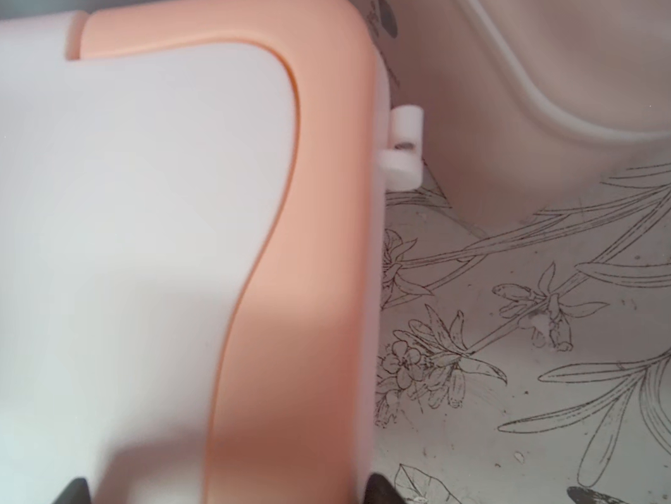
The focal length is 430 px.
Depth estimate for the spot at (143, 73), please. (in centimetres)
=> The camera is 10.0cm from the spot at (143, 73).
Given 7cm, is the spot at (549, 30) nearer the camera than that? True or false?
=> false
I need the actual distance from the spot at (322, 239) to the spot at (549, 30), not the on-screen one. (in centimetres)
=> I get 6.7cm.
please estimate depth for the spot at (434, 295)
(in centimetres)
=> About 24.4cm from the camera.
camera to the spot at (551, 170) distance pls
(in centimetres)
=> The camera is 15.0cm from the spot at (551, 170).
